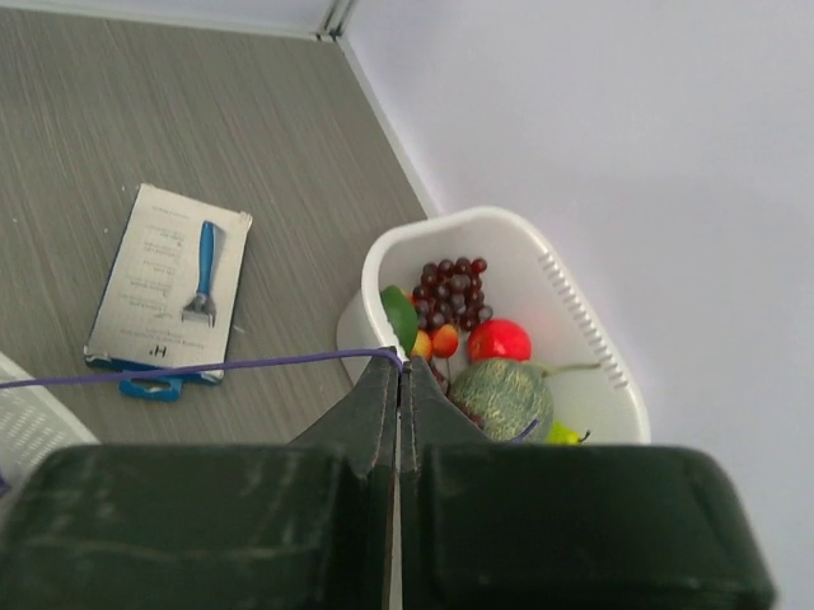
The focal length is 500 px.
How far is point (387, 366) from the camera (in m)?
0.130
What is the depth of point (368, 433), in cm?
8.6
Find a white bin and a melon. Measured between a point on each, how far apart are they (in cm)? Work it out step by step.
White bin: at (529, 289), depth ≈ 63.1 cm
Melon: at (501, 393), depth ≈ 51.9 cm
Gap in the image plane ≈ 12.5 cm
Depth gap = 63.1 - 51.9 = 11.2 cm
Total distance = sqrt(gap in the image plane^2 + depth gap^2) = sqrt(12.5^2 + 11.2^2) = 16.8 cm
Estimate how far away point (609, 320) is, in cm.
59.7
